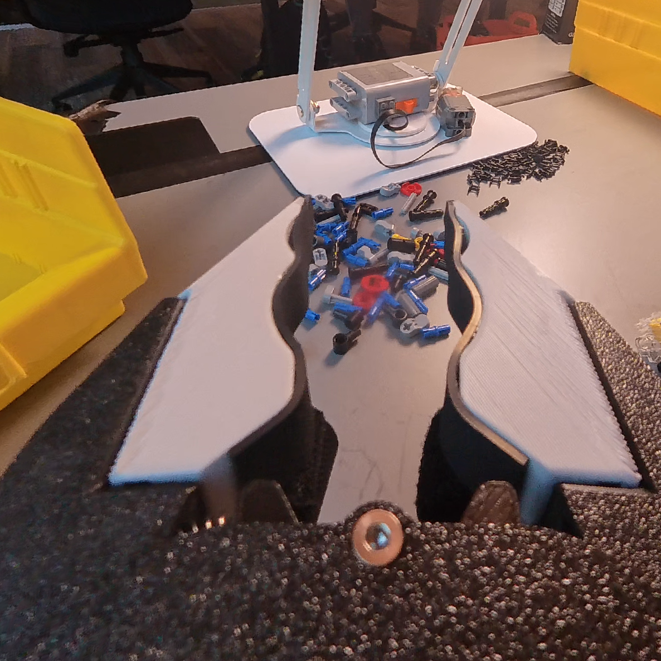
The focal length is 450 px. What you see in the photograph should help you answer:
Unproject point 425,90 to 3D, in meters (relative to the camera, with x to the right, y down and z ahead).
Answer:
(0.084, -0.212, 0.355)

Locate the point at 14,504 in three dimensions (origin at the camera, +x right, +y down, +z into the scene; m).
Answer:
(-0.040, 0.021, 0.069)

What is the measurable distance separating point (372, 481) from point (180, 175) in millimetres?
271

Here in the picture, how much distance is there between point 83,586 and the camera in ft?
0.200

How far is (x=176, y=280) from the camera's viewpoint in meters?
0.270

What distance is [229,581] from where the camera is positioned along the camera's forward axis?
0.183 feet

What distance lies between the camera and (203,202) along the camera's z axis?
1.052 ft

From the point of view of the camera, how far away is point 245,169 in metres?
0.347

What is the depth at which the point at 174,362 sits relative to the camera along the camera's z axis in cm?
8.6

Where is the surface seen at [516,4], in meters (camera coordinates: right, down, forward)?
(0.969, -1.708, 1.978)

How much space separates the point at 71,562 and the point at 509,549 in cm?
5.1

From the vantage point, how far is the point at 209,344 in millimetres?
88

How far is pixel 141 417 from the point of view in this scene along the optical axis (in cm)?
7.7

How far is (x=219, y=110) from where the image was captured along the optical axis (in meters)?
0.421
